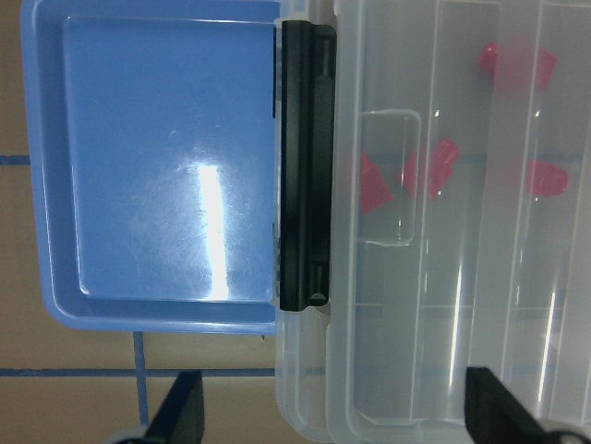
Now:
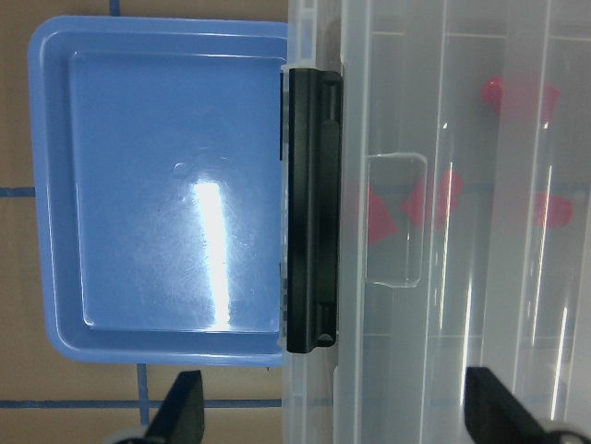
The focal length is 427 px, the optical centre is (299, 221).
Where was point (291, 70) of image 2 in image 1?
[283, 23]
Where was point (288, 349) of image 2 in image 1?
[281, 307]
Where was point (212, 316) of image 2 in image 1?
[208, 286]
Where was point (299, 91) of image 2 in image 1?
[292, 44]
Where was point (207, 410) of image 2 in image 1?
[204, 379]
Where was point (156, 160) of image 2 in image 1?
[151, 128]
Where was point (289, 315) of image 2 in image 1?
[282, 275]
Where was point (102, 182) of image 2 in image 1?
[97, 151]
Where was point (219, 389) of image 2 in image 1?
[215, 359]
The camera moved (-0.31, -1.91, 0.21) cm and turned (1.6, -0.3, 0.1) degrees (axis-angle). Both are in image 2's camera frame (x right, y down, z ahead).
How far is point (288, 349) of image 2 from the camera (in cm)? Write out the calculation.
Match in image 1: (281, 307)
Lens distortion: small
Without the rotation = (281, 307) rotated by (-1.6, 0.3, -0.1) degrees = (283, 319)
Parallax in y = 319 - 349 = -30 px
Pixels from centre = 319 - 221 = 98 px
Depth = (focal length * move down - pixels from centre * move ahead) / parallax = (427 * (-1.91) - 98 * 0.21) / (-30) = (-815.57 - 20.58) / (-30) = -836.15 / (-30) = 27.9 cm
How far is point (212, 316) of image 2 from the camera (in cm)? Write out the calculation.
Match in image 1: (208, 286)
Lens distortion: small
Without the rotation = (208, 286) rotated by (-1.6, 0.3, -0.1) degrees = (210, 298)
Parallax in y = 298 - 316 = -18 px
Pixels from centre = 298 - 221 = 77 px
Depth = (focal length * move down - pixels from centre * move ahead) / parallax = (427 * (-1.91) - 77 * 0.21) / (-18) = (-815.57 - 16.17) / (-18) = -831.74 / (-18) = 46.2 cm
